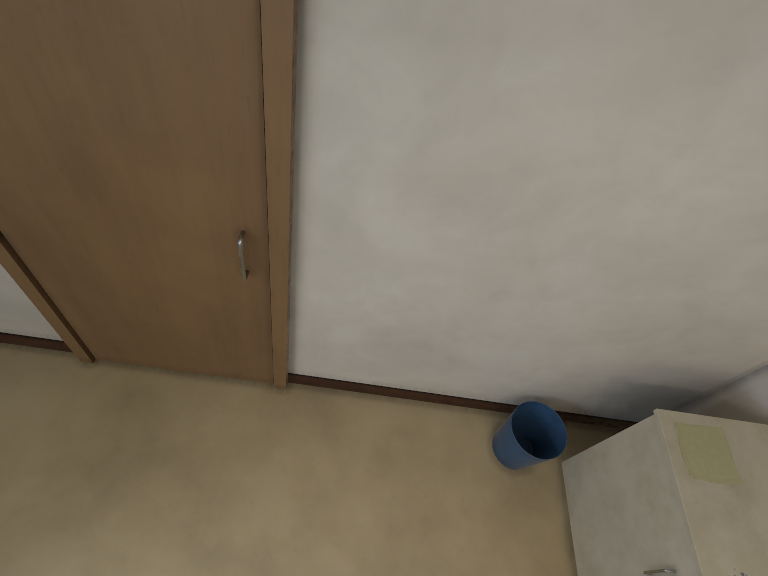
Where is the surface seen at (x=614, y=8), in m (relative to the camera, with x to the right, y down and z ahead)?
(0.423, -0.513, 0.852)

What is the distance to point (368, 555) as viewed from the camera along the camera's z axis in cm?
198.7

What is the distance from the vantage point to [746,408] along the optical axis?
193.5 centimetres

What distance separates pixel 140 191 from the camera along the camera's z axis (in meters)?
1.285

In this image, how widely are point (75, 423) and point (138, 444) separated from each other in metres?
0.296

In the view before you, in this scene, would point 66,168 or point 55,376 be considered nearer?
point 66,168

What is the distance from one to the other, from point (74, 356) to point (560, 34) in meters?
2.407

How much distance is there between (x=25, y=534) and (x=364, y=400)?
1.467 m

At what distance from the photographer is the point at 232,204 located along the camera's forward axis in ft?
4.267

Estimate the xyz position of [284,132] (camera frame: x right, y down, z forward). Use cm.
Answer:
(-22.8, -35.7, 106.7)

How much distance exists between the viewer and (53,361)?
220.2cm

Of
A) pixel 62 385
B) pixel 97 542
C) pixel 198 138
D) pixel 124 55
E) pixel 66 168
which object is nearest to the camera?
pixel 124 55

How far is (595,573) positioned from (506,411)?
786 millimetres

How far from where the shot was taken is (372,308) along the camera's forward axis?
1745 mm

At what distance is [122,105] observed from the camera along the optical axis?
106.3 cm

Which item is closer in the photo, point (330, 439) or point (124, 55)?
point (124, 55)

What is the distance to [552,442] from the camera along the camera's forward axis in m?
2.229

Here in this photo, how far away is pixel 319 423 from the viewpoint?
7.428 ft

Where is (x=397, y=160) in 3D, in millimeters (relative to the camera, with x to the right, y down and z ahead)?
(34, -321, 1171)

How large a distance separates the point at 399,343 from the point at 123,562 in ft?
4.532

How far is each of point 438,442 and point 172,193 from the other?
1693 mm

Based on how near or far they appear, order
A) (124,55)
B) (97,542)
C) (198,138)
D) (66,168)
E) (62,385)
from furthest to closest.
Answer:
(62,385) > (97,542) > (66,168) > (198,138) > (124,55)
